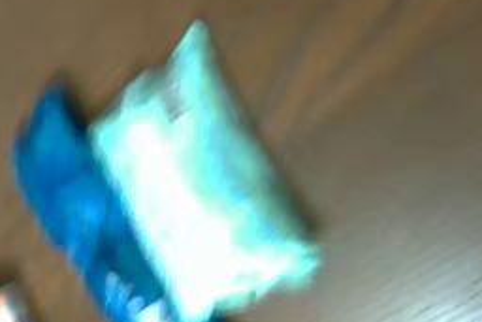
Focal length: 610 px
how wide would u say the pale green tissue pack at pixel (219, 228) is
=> That'd be about 7.4 centimetres.
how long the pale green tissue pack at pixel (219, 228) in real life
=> 12.9 centimetres end to end.
